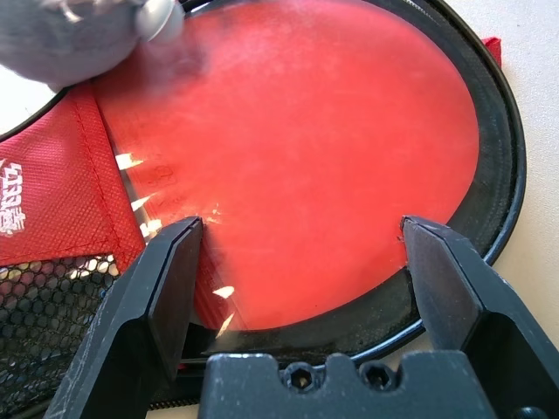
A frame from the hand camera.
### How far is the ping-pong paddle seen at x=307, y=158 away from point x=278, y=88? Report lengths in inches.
1.4 inches.

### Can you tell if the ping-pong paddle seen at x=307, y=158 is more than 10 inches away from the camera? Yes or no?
No.

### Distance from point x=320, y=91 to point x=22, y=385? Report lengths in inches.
5.9 inches.

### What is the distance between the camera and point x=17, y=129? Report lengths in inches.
5.3 inches.

